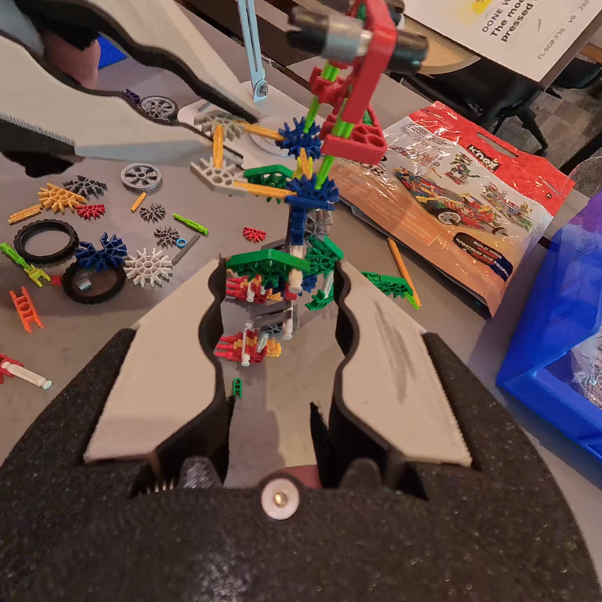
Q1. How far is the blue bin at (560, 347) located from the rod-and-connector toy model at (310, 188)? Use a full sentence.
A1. The actual distance between the blue bin at (560, 347) and the rod-and-connector toy model at (310, 188) is close to 21.2 cm.

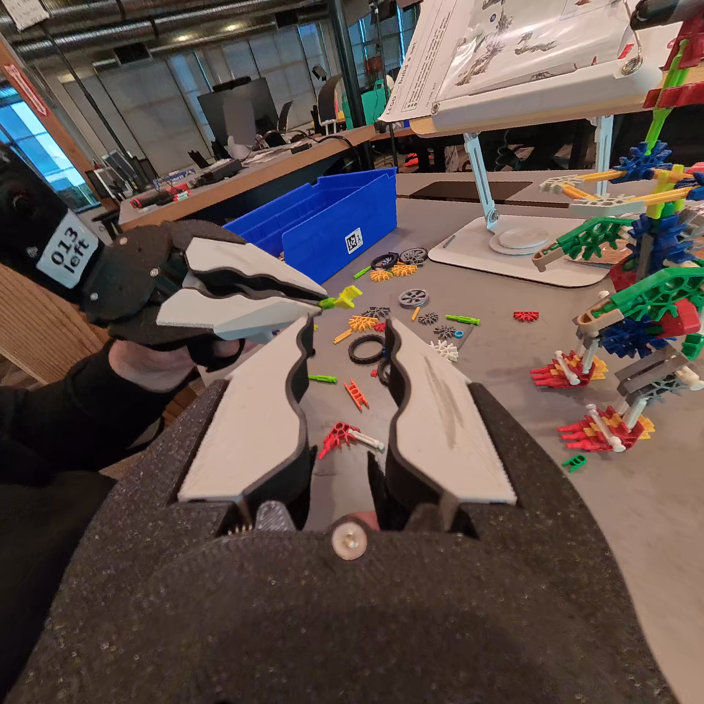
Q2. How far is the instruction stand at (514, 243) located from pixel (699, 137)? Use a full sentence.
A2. The actual distance between the instruction stand at (514, 243) and pixel (699, 137) is close to 118.3 cm.

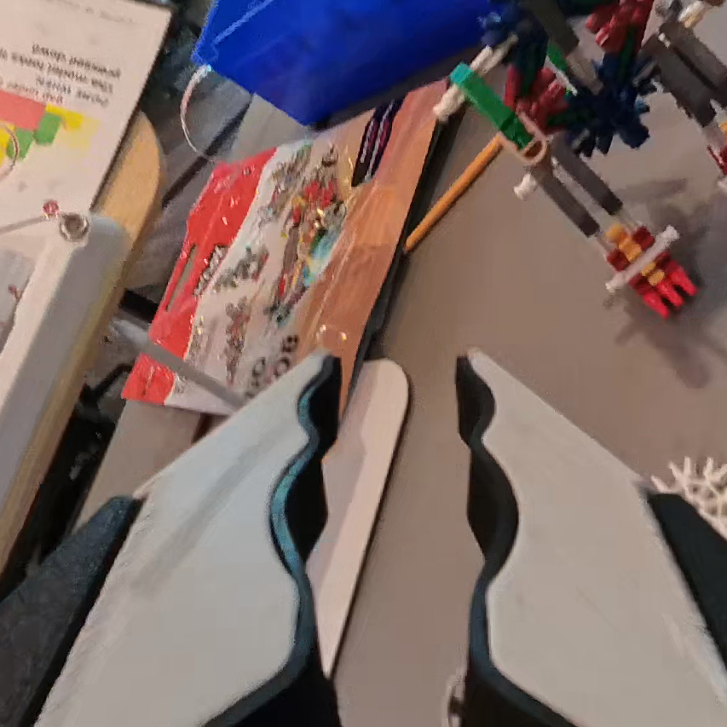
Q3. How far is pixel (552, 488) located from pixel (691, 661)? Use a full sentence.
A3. The actual distance between pixel (552, 488) and pixel (691, 661) is close to 3.0 cm.

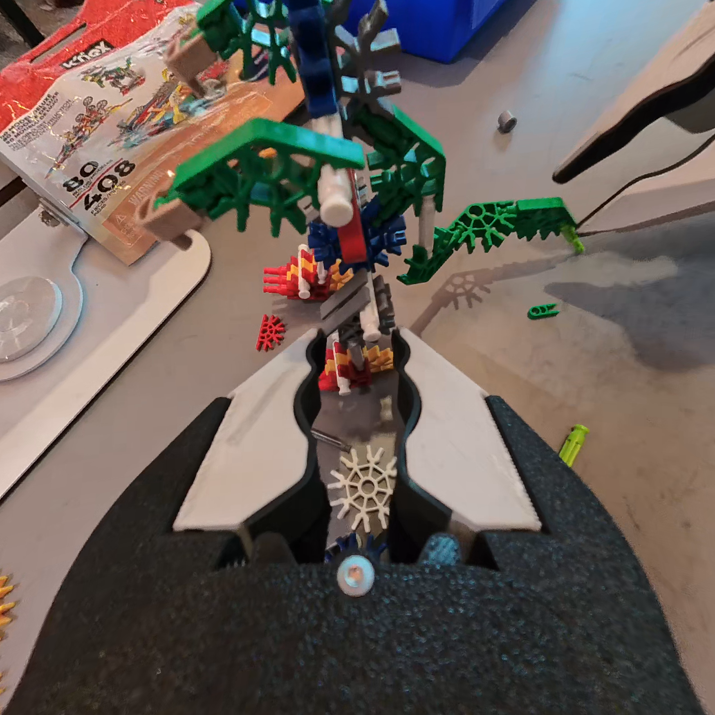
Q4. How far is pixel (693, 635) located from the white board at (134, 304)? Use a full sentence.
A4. The actual distance between pixel (693, 635) and the white board at (134, 304) is close to 32.1 cm.

